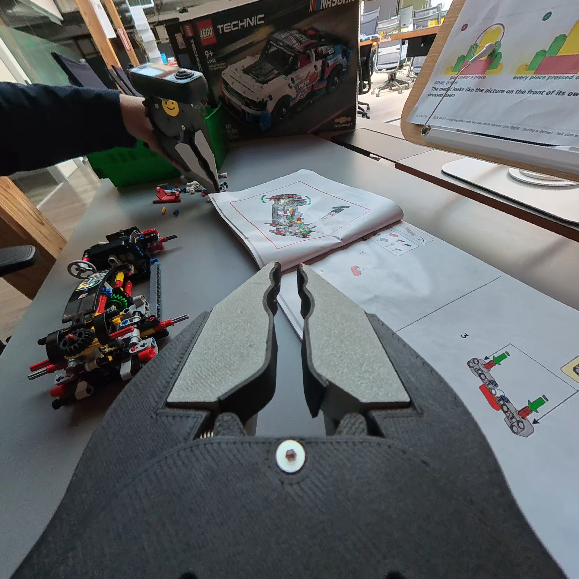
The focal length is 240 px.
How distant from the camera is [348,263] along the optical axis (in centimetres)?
26.3

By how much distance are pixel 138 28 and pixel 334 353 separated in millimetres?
5001

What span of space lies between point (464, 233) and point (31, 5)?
7.638 metres

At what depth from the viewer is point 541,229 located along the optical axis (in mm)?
262

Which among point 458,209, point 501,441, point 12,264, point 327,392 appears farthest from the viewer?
point 12,264

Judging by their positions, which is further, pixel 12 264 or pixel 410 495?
pixel 12 264

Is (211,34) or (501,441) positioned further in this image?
(211,34)

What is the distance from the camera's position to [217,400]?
0.064m

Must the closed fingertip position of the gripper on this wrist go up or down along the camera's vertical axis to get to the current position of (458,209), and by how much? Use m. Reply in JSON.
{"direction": "up", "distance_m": 0.089}

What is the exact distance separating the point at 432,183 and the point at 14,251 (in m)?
0.735

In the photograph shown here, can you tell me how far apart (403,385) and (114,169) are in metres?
0.720

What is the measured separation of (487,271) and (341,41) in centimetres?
62.9

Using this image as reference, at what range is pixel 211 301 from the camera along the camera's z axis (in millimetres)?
260

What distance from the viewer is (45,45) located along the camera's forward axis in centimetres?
443.2

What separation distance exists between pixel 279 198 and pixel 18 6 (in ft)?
24.220

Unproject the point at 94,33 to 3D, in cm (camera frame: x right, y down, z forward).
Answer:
(-281.7, -369.9, 351.6)

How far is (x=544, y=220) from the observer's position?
0.896 ft

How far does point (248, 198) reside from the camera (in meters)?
0.410

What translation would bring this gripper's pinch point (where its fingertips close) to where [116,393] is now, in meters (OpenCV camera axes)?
(-0.142, 0.099, 0.046)

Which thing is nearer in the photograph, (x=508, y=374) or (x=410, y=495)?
(x=410, y=495)

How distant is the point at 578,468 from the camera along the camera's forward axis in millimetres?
125

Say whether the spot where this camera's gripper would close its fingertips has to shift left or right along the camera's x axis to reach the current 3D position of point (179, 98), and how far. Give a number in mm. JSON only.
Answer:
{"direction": "left", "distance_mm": 145}

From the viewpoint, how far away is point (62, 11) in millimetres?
4740

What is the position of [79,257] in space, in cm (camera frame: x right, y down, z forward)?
(-32.4, -5.0, 37.5)

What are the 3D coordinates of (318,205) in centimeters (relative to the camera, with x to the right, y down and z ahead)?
(4.3, -12.2, 35.4)

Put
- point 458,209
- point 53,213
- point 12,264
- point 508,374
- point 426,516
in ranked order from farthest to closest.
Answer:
1. point 53,213
2. point 12,264
3. point 458,209
4. point 508,374
5. point 426,516

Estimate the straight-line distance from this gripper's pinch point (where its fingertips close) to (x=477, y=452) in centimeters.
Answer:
11.9
